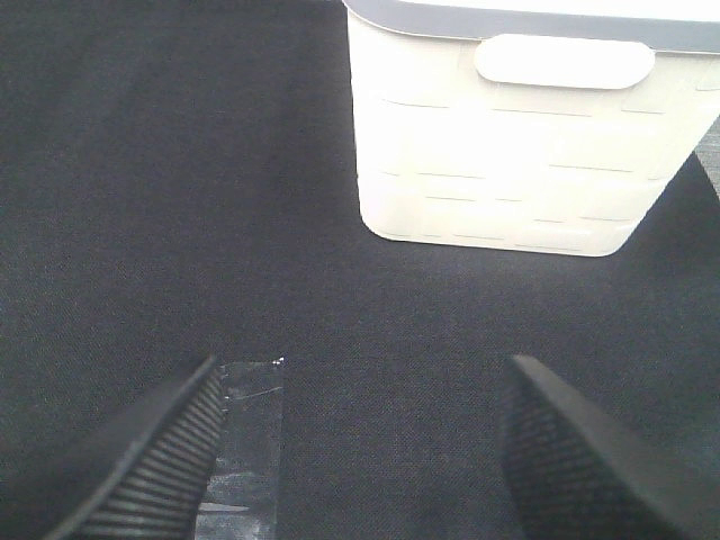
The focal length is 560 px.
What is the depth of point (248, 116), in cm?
54.3
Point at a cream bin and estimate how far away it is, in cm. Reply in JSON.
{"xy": [506, 135], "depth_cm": 33.3}
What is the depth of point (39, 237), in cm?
44.4
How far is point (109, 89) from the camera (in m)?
0.56
